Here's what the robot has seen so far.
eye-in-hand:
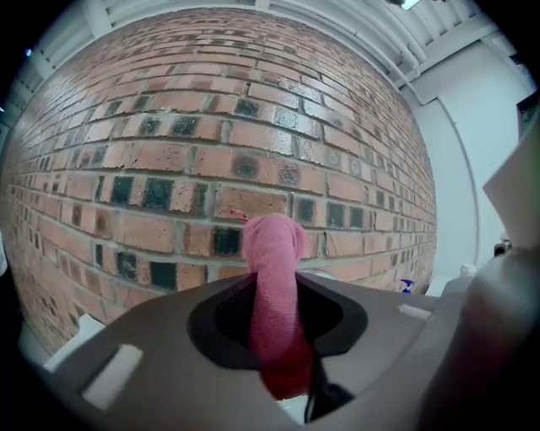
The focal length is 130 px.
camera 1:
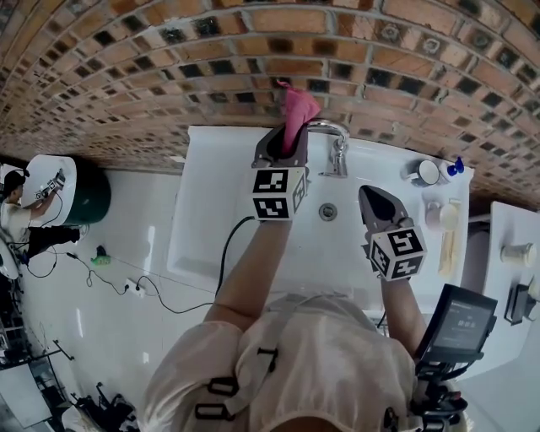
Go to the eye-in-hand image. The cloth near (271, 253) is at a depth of ten centimetres.
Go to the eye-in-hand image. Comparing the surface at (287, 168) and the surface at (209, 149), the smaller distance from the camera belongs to the surface at (209, 149).
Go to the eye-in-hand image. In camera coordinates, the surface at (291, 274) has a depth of nine centimetres.
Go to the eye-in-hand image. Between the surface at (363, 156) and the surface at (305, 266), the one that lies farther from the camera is the surface at (363, 156).
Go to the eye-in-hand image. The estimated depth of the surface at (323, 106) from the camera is twenty-five centimetres.
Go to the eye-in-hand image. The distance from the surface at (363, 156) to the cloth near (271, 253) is thirty-six centimetres.
